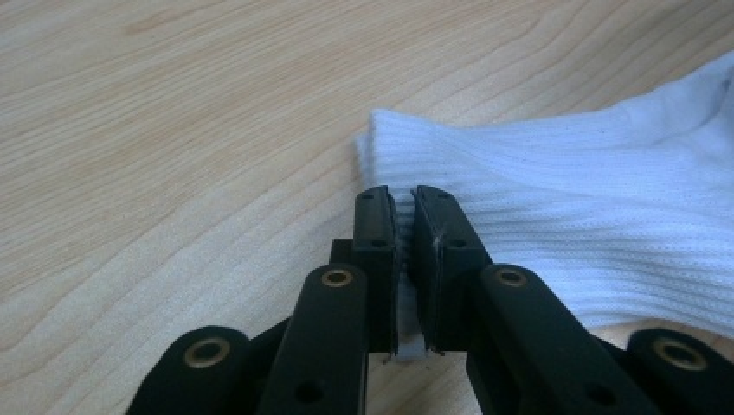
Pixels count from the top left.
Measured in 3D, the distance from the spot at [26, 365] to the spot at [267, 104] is 111 mm.
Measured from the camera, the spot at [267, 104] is 144 mm away.
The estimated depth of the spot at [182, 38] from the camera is 160 mm.
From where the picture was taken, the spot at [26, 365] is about 109 mm away.
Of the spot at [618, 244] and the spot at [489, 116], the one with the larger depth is the spot at [489, 116].
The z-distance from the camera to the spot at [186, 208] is 127 mm.
